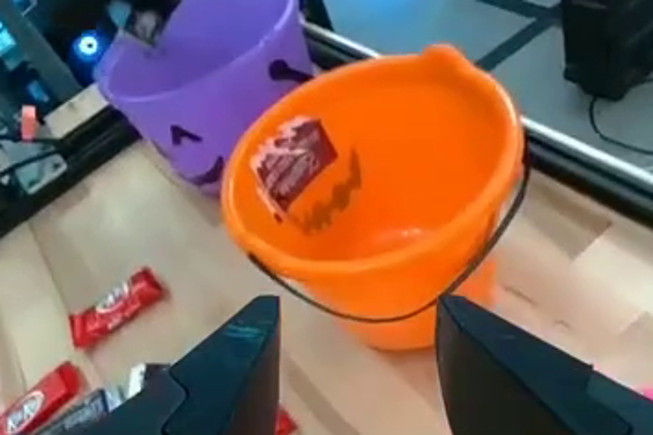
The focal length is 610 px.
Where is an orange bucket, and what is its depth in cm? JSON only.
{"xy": [374, 171], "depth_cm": 42.6}
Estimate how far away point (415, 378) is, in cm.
37.9
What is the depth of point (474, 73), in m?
0.339
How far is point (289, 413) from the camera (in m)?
0.392
